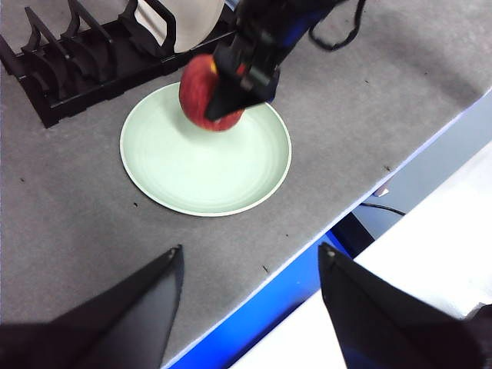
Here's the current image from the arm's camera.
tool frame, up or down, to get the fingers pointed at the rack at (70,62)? up
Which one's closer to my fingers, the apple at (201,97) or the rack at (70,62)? apple
